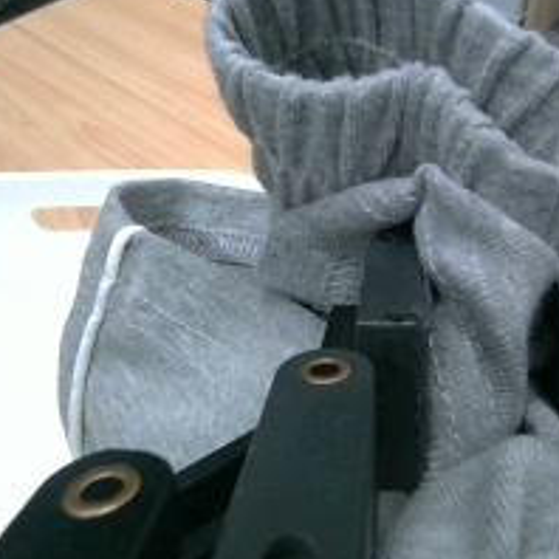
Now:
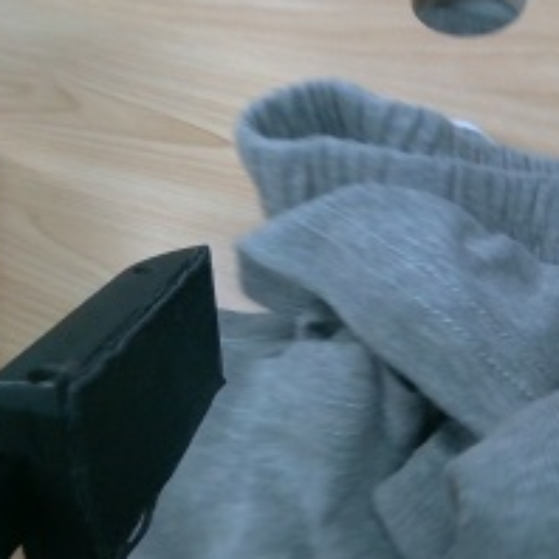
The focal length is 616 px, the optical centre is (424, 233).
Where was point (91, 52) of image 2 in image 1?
hidden
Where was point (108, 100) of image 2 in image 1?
hidden
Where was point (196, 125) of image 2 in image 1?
hidden
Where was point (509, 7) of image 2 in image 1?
out of view
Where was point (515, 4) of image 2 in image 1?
out of view
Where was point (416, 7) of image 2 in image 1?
out of view
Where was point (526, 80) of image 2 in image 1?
out of view
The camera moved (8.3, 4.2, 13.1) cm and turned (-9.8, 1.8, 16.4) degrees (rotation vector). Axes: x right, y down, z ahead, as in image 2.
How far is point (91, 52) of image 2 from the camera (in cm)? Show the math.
Same point in image 1: hidden, so can't triangulate
Depth ~ 26.4 cm
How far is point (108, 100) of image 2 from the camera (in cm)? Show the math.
Same point in image 1: hidden, so can't triangulate
Depth ~ 24.8 cm
